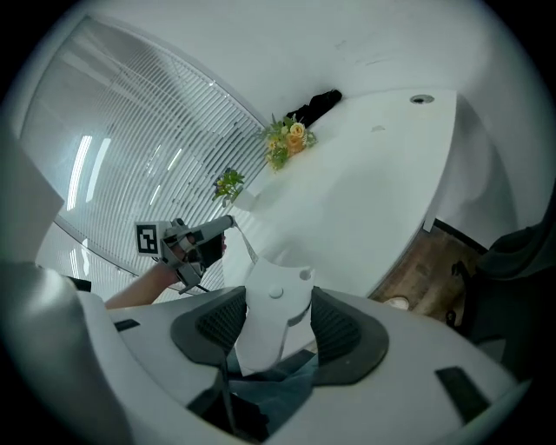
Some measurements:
Give the depth of pixel (311, 130) relative to the camera. Give it in centimetres. Round it. Leave out the unit.

44

Is the gap between the camera and pixel (340, 169) smaller than 60 cm? Write 1 for yes and 0 for no.

1

From the camera, how far is pixel (257, 218) in centimetres? Round it. Leave out the unit.

38

